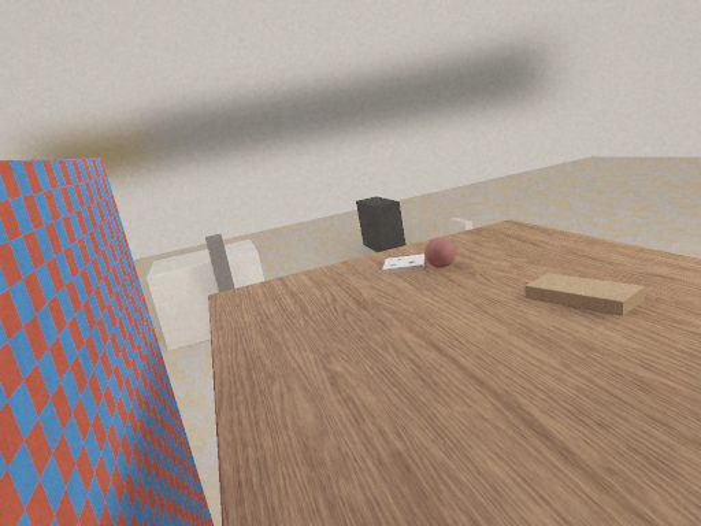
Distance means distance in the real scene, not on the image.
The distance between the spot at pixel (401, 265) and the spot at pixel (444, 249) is 98 millimetres.
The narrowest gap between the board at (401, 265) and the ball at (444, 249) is 11 millimetres.
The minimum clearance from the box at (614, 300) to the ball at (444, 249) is 195 millimetres.
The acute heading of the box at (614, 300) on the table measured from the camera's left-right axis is 53°.
